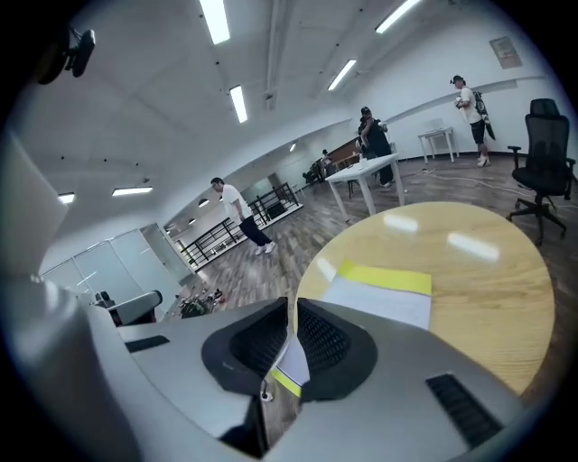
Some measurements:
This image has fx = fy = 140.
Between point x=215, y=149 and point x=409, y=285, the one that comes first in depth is point x=409, y=285.
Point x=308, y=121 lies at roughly 12.4 feet from the camera.
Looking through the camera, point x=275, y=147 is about 12.8 feet away.
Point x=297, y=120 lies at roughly 12.2 feet from the camera.
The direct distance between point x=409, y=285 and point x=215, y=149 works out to 16.2 feet.
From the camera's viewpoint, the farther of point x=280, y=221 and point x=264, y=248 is point x=280, y=221.
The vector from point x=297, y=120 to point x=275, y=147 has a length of 4.0 feet.
